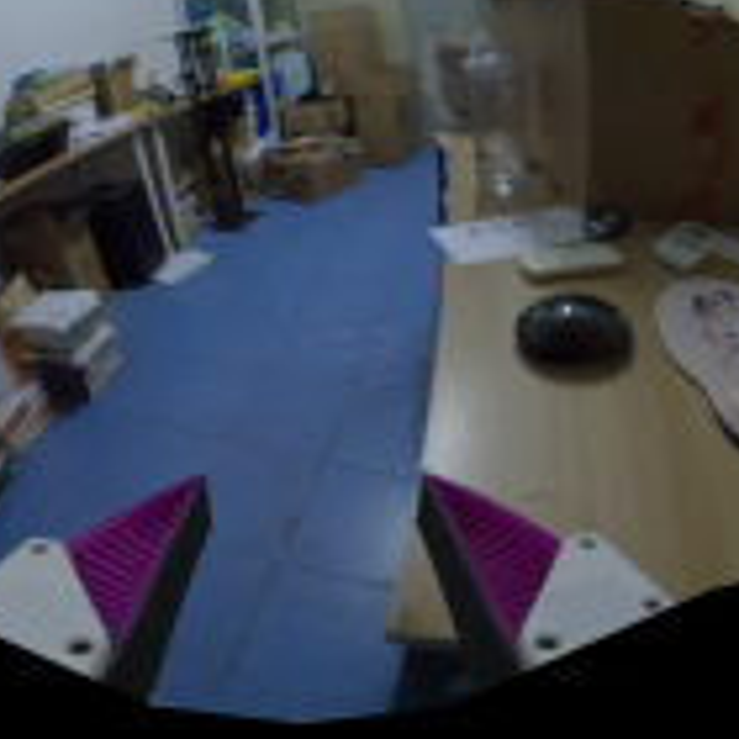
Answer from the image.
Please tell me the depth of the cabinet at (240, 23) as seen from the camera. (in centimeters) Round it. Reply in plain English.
The cabinet at (240, 23) appears at a camera distance of 259 centimeters.
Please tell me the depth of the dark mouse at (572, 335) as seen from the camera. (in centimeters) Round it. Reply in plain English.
The dark mouse at (572, 335) appears at a camera distance of 33 centimeters.
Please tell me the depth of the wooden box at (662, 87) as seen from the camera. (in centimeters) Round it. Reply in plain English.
The wooden box at (662, 87) appears at a camera distance of 40 centimeters.
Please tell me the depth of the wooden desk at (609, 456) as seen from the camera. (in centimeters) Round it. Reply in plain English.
The wooden desk at (609, 456) appears at a camera distance of 27 centimeters.
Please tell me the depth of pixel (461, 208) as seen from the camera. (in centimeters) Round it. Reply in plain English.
Pixel (461, 208) appears at a camera distance of 58 centimeters.
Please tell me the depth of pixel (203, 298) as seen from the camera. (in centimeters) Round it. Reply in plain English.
Pixel (203, 298) appears at a camera distance of 189 centimeters.
